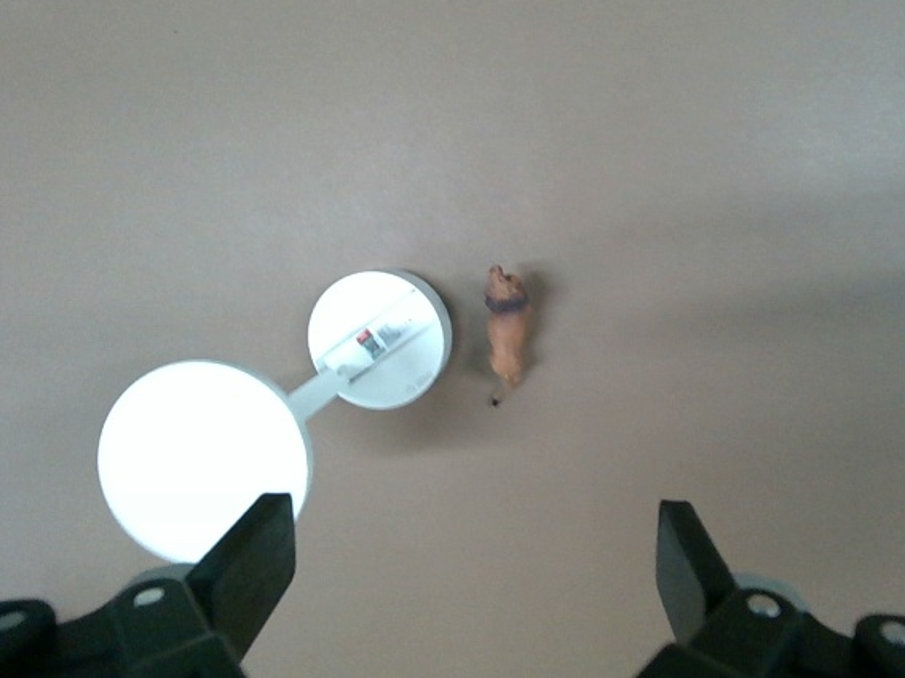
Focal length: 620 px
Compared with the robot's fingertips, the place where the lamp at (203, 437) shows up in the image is higher.
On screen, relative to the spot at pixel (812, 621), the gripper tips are higher.
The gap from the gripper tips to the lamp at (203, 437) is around 24.4 centimeters.
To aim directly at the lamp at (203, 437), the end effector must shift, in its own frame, down.
